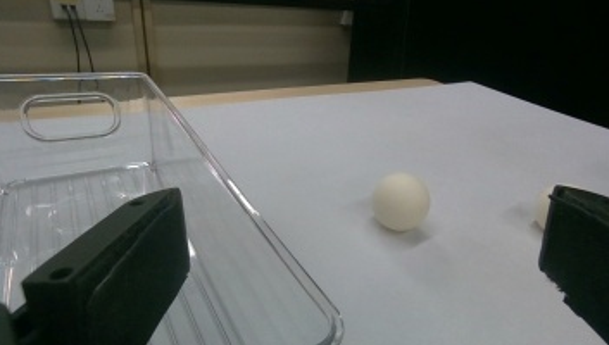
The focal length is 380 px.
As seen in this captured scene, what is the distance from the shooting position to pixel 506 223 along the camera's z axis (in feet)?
0.918

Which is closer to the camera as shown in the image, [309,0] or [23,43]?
[23,43]

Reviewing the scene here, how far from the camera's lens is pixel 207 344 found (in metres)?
0.172

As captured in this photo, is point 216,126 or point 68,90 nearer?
point 68,90

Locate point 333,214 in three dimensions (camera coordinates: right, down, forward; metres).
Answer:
(0.022, 0.031, 0.270)

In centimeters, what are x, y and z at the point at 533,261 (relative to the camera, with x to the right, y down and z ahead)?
(15.5, 6.0, 24.2)

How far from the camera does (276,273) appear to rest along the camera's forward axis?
0.419ft

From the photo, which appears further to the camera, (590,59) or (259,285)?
(590,59)

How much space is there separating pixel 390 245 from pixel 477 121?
0.322 meters

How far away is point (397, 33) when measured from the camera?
1.358m

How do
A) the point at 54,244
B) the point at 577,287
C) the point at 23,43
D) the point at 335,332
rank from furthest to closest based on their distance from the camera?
1. the point at 23,43
2. the point at 54,244
3. the point at 335,332
4. the point at 577,287

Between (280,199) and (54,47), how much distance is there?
130.0 cm

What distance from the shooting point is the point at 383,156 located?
0.364m

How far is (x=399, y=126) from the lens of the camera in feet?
1.435

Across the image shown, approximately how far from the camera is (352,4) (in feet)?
4.834

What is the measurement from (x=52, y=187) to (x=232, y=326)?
0.583ft

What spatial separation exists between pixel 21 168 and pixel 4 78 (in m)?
0.061

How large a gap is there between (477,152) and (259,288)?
0.327 meters

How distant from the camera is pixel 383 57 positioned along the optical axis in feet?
4.662

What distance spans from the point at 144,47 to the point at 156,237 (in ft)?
4.897

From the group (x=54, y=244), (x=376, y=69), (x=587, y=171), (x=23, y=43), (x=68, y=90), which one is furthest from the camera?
(x=376, y=69)

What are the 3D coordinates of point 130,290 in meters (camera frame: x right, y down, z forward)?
(-0.031, 0.021, 0.068)

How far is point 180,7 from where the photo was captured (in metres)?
1.395
